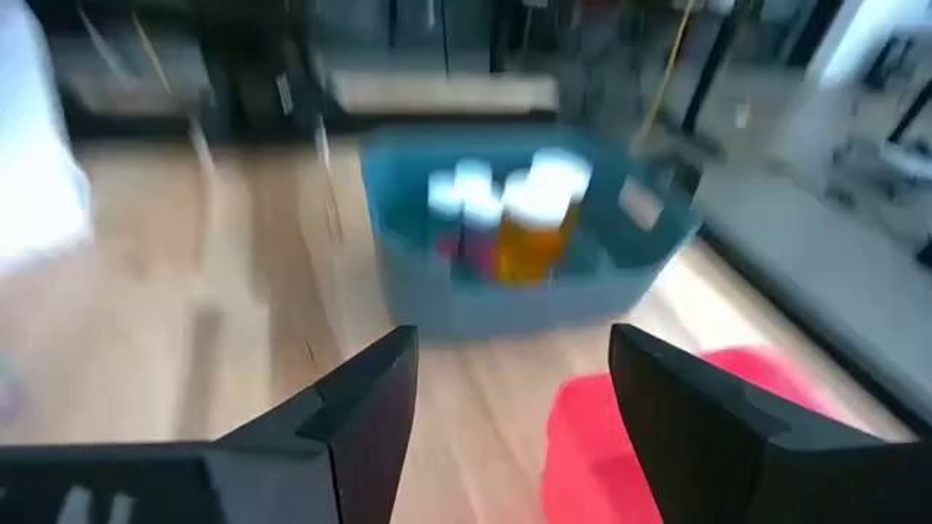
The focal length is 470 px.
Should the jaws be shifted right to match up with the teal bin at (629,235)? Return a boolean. True
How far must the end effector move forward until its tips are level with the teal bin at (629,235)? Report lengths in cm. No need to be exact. 24 cm
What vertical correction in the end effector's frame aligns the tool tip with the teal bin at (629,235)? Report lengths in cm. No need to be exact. Down: 5 cm
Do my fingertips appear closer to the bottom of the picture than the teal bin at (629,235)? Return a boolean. True
